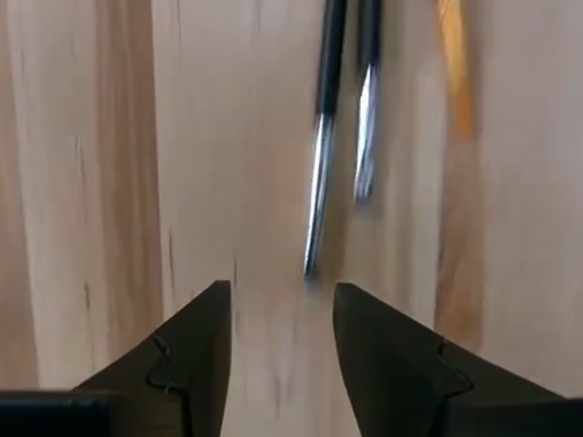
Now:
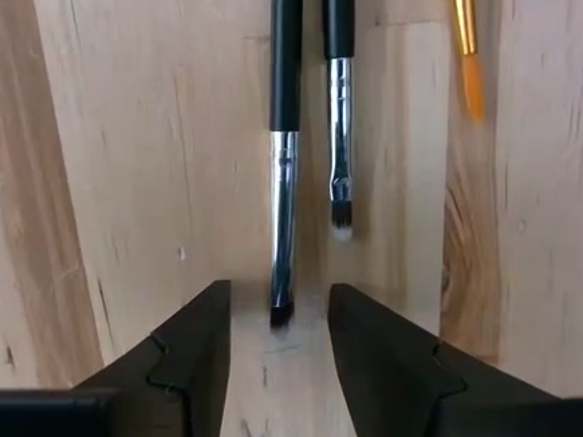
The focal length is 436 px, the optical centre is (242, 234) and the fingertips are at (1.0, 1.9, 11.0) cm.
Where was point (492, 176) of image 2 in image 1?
[477, 185]
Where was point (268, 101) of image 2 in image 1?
[315, 92]
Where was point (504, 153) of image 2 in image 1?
[486, 168]
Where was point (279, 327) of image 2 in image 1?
[312, 283]
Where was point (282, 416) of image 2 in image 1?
[306, 367]
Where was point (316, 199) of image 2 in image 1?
[345, 182]
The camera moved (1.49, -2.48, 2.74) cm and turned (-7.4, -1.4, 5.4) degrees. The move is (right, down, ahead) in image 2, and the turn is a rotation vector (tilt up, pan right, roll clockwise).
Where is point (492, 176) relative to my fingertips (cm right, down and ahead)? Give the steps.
Match in image 1: (477, 185)
Lens distortion: small
Without the rotation = (477, 185) rotated by (7.4, 1.4, -5.4) degrees = (489, 102)
Shift in y = 102 − 176 = -74 px
Pixels from centre = 102 − 234 = -132 px
Depth = (focal length × move down − pixels from centre × move ahead) ÷ shift = (436 × (-2.48) − (-132) × 2.74) ÷ (-74) = (-1081.28 − (-361.68)) ÷ (-74) = -719.6 ÷ (-74) = 9.7 cm
Right of the camera = (x − centre x) × depth ÷ focal length = (492 − 242) × 9.7 ÷ 436 = 5.6 cm
Down from the camera = (y − centre y) × depth ÷ focal length = (176 − 234) × 9.7 ÷ 436 = -1.3 cm
From the fingertips = (right, down, depth) − fingertips = (5.6, -1.3, 9.7) − (1.0, 1.9, 11.0) = (4.6, -3.2, -1.3) cm
Would closing now pinch that exact spot? no
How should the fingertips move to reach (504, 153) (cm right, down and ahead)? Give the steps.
Match in image 1: (486, 168)
Lens distortion: small
Without the rotation = (486, 168) rotated by (7.4, 1.4, -5.4) degrees = (498, 83)
Shift in y = 83 − 153 = -70 px
Pixels from centre = 83 − 234 = -151 px
Depth = (focal length × move down − pixels from centre × move ahead) ÷ shift = (436 × (-2.48) − (-151) × 2.74) ÷ (-70) = (-1081.28 − (-413.74)) ÷ (-70) = -667.54 ÷ (-70) = 9.5 cm
Right of the camera = (x − centre x) × depth ÷ focal length = (504 − 242) × 9.5 ÷ 436 = 5.7 cm
Down from the camera = (y − centre y) × depth ÷ focal length = (153 − 234) × 9.5 ÷ 436 = -1.8 cm
From the fingertips = (right, down, depth) − fingertips = (5.7, -1.8, 9.5) − (1.0, 1.9, 11.0) = (4.7, -3.7, -1.5) cm
Would closing now pinch that exact spot? no
